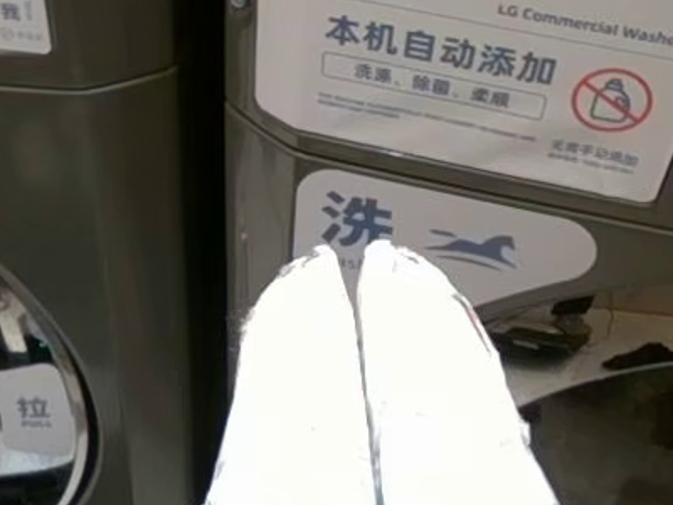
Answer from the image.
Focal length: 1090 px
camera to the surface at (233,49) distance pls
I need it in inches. 20.6 inches
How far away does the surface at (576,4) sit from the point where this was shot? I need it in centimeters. 44.4 centimeters
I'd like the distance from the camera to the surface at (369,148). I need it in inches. 20.4 inches
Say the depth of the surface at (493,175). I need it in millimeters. 510 millimeters
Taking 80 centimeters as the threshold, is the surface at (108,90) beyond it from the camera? no
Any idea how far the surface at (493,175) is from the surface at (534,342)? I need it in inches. 4.7 inches
